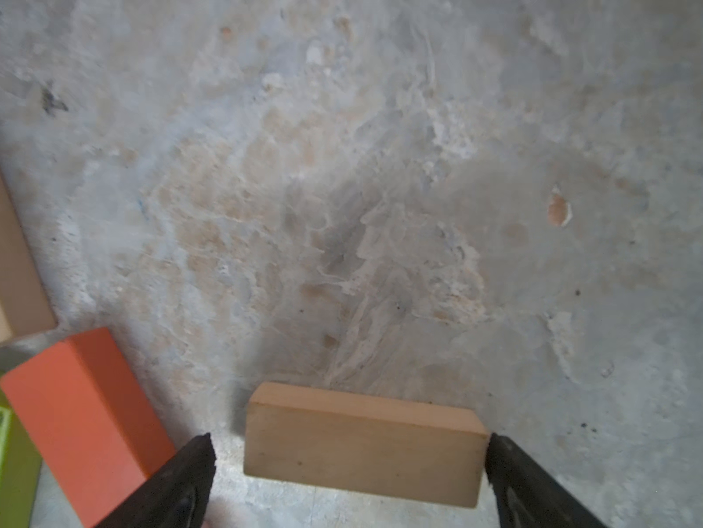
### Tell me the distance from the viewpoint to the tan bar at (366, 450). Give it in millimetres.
I'd say 89 millimetres.

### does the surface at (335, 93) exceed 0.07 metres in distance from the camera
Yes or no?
Yes

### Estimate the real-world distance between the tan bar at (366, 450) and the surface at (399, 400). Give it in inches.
My estimate is 0.8 inches.

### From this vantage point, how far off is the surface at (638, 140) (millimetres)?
Approximately 99 millimetres.

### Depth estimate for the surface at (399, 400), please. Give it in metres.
0.101 metres from the camera.

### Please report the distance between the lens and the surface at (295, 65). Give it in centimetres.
It's about 10.2 centimetres away.

